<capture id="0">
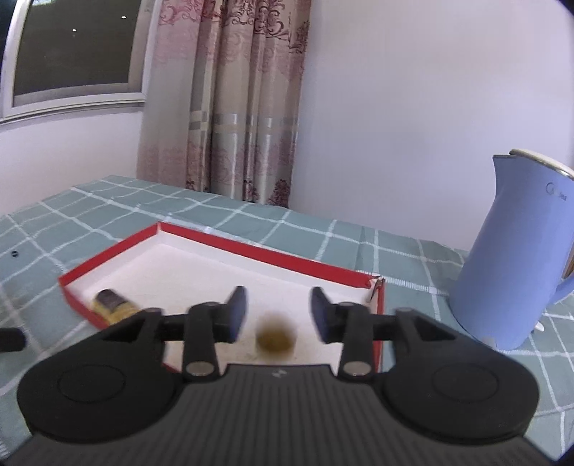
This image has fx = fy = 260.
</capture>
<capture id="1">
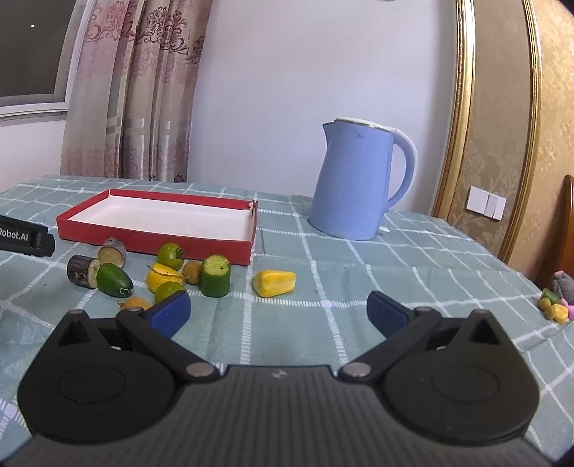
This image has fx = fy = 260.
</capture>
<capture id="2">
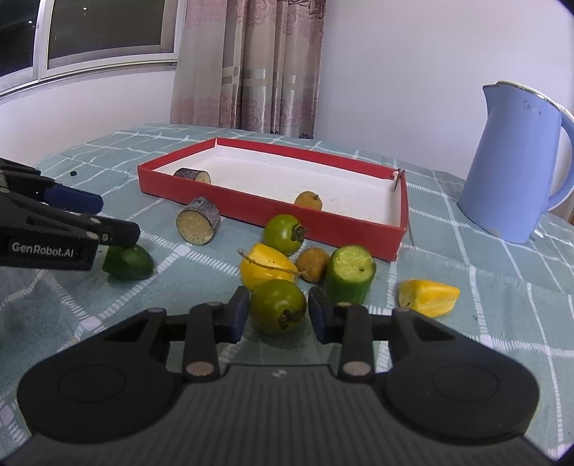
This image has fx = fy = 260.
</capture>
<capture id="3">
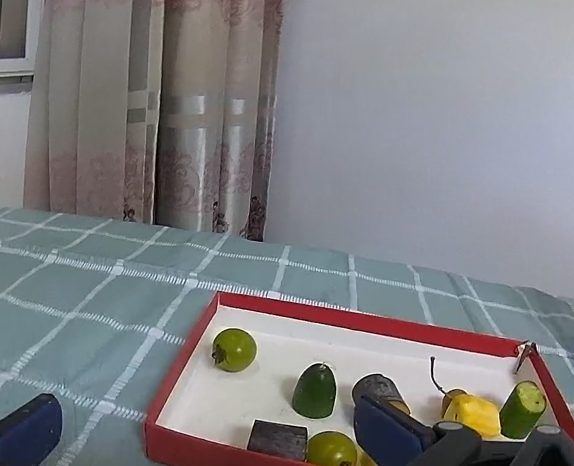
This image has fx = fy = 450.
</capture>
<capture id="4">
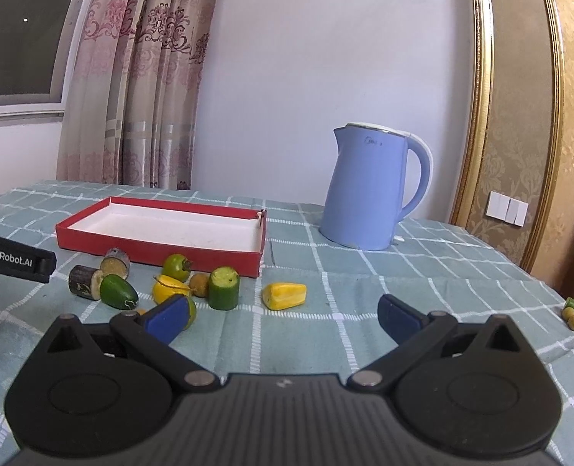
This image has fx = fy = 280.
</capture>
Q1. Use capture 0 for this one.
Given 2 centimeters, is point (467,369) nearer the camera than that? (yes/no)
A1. No.

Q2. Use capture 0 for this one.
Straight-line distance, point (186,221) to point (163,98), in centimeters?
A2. My estimate is 54.5 centimeters.

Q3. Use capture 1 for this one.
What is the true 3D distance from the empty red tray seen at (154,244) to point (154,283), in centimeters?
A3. Just about 8.4 centimeters.

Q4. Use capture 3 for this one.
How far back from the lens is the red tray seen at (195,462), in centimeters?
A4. It's 24.4 centimeters away.

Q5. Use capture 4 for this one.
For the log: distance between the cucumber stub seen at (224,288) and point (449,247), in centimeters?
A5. About 56.6 centimeters, straight-line.

